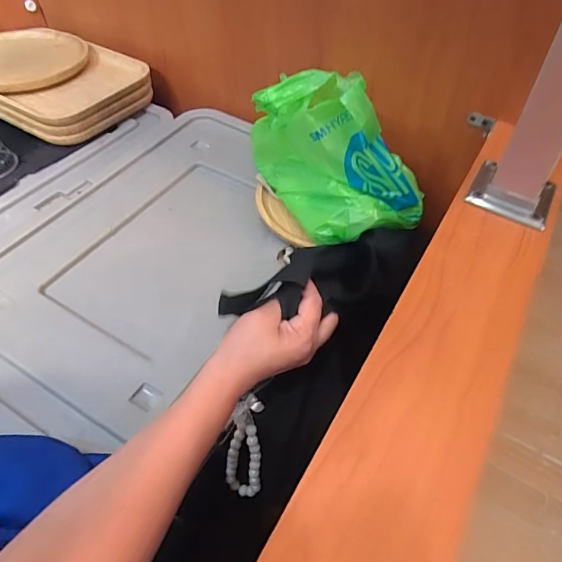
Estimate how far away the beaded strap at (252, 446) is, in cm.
45.5
